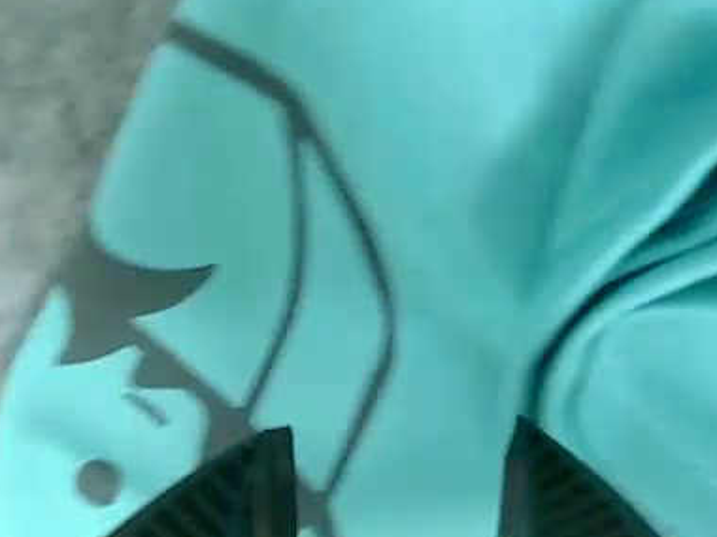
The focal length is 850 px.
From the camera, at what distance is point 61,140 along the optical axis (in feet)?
0.523

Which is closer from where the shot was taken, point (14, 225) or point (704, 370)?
point (704, 370)

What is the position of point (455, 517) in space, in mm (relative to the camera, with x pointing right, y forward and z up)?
(19, 167, -49)

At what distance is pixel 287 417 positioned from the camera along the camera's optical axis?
16.6 cm

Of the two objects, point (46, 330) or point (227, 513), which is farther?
point (46, 330)

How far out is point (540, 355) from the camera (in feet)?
0.468

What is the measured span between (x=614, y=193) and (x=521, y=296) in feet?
0.090

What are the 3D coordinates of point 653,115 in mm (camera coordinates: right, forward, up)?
(46, 134, 24)

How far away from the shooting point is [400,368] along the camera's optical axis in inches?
6.39

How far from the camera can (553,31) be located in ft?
0.485

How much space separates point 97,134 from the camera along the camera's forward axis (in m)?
0.159

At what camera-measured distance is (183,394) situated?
16.6cm

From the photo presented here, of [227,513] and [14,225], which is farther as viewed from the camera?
[14,225]

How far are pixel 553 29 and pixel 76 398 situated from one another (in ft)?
0.369

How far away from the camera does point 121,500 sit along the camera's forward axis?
6.68 inches

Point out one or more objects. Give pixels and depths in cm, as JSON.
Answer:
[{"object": "turquoise cotton shirt", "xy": [499, 140], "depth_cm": 15.2}]

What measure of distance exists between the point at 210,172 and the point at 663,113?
0.078 metres

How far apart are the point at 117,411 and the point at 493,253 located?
0.079m
